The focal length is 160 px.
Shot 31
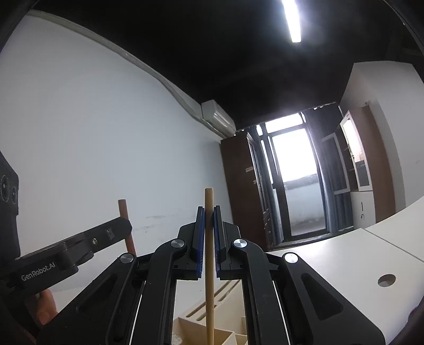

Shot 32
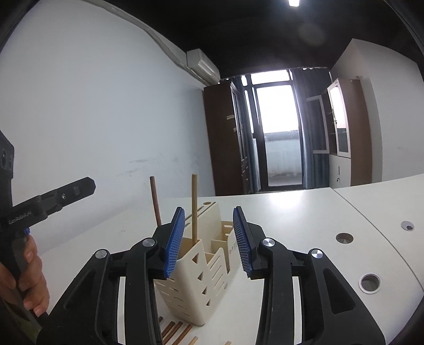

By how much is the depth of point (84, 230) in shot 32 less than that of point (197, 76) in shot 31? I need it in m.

1.34

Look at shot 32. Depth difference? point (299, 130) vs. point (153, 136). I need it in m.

1.50

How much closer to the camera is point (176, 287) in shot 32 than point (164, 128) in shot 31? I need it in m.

1.20

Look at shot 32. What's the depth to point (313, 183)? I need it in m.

2.64

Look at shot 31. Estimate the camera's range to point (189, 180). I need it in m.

1.53

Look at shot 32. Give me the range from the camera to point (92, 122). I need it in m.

0.71

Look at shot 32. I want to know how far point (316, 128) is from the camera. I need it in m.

2.41

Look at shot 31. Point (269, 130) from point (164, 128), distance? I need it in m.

2.44

